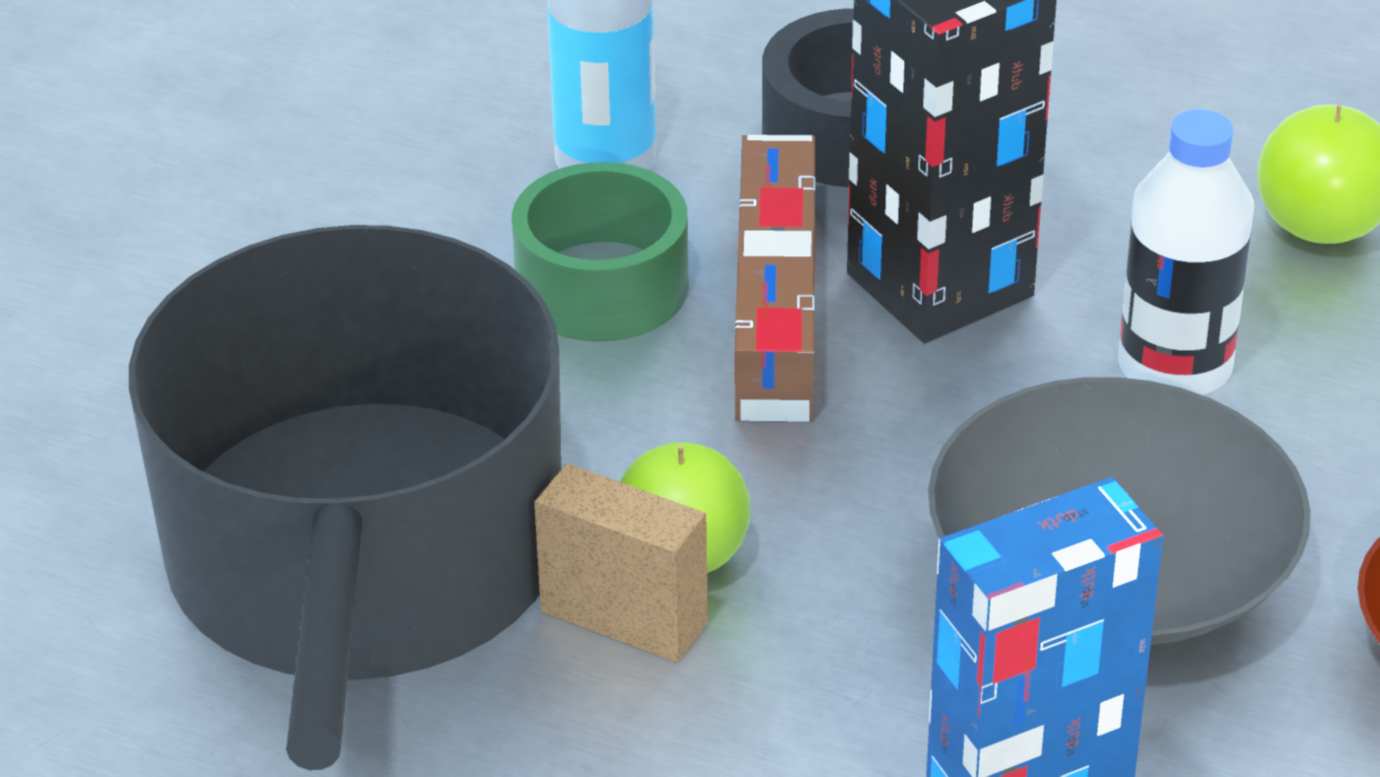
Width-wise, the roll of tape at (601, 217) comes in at 0.3 feet.
